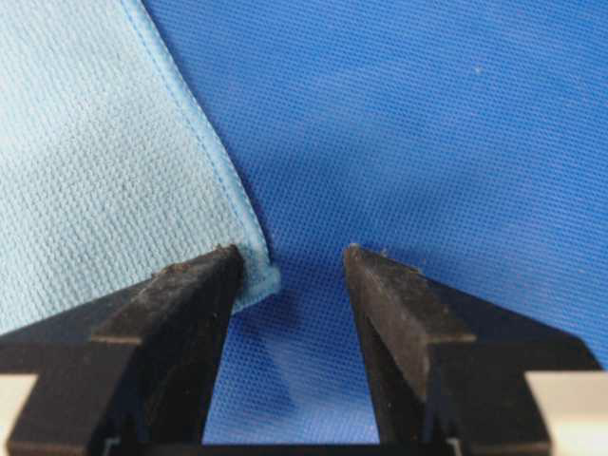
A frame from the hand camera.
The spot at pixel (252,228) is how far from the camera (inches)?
6.3 in

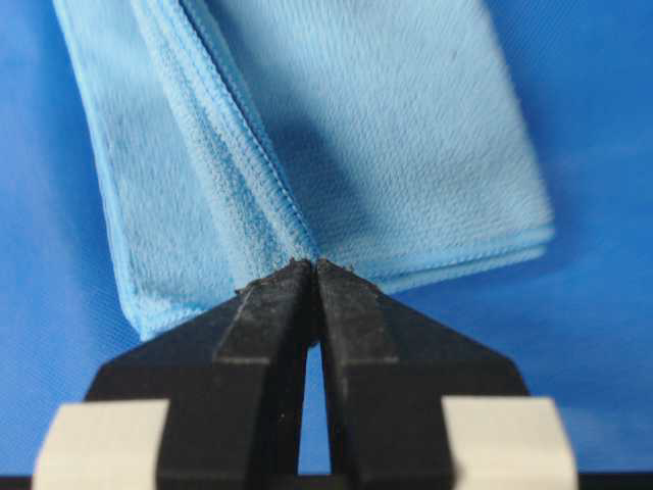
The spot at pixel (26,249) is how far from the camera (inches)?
8.3 in

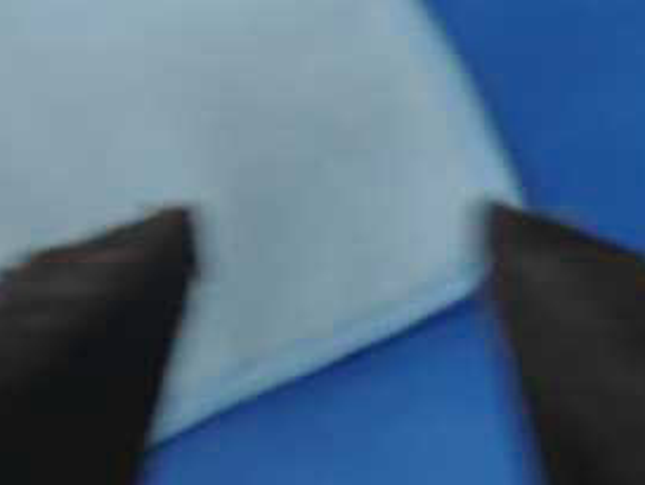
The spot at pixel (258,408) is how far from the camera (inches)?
11.2 in

